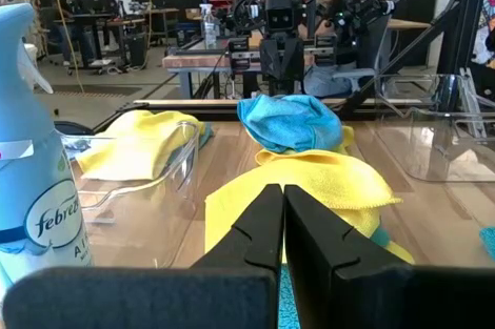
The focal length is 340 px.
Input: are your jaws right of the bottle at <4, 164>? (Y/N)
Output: Y.
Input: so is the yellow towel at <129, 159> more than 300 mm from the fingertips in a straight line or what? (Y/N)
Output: Y.
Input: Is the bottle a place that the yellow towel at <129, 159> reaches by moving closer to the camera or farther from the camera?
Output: Closer.
